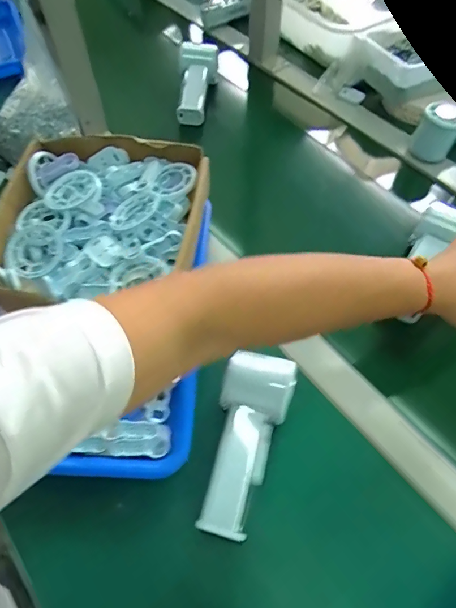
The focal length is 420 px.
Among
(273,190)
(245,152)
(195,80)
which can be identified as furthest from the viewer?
(273,190)

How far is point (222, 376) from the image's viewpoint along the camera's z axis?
0.378m

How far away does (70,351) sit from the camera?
0.619 ft

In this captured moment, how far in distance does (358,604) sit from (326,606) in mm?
25

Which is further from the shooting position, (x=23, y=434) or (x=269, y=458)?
(x=269, y=458)

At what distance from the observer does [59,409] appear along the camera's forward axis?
190 millimetres

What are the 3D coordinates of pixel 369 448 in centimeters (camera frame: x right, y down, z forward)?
(12.7, 12.9, 37.3)

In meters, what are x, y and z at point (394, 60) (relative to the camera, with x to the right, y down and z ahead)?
(0.227, -0.333, 0.571)

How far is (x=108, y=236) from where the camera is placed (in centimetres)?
43.2

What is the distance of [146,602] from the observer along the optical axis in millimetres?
327

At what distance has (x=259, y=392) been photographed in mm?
370

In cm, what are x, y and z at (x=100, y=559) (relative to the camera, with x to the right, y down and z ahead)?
(-10.3, 20.7, 33.8)

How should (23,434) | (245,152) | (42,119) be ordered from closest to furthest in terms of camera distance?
(23,434) → (42,119) → (245,152)

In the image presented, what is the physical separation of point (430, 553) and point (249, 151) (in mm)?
819

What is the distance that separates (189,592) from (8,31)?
962mm

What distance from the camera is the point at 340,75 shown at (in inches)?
25.72

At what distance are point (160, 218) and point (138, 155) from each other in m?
0.105

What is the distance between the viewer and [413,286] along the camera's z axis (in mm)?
310

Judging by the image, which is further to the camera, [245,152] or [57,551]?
[245,152]

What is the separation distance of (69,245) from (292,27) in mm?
544

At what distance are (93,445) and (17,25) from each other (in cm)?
82.1

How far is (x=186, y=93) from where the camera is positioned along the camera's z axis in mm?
626

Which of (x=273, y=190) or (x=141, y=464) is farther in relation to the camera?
(x=273, y=190)
